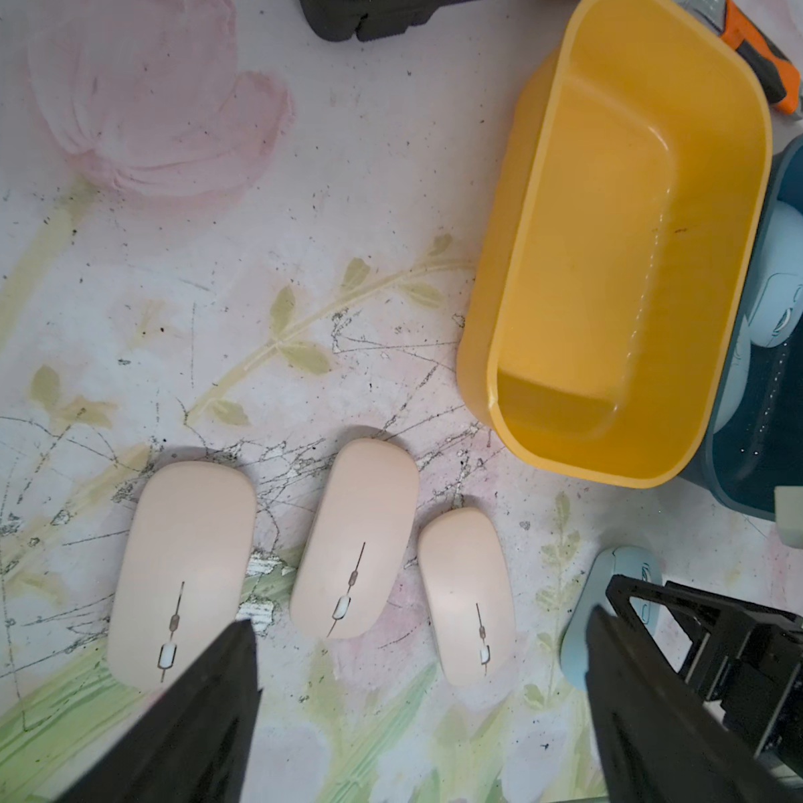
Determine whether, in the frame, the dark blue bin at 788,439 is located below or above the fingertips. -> Above.
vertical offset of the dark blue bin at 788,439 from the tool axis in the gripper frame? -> Down by 0.116 metres.
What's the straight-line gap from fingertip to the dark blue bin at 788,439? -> Approximately 0.416 metres.
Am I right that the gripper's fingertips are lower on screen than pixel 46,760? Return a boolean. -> False.
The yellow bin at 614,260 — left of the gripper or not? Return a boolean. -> False
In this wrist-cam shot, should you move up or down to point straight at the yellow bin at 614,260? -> Up.
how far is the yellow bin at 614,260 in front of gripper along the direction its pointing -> Approximately 0.262 metres.
